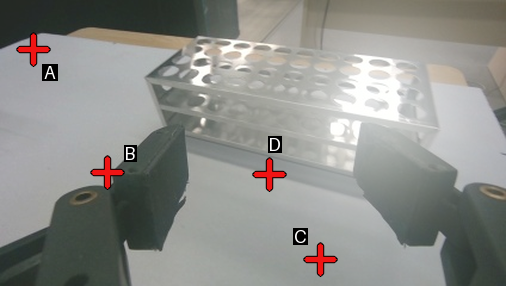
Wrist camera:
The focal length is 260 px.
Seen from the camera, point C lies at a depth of 18 cm.
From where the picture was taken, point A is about 49 cm away.
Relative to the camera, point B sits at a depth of 26 cm.
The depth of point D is 24 cm.
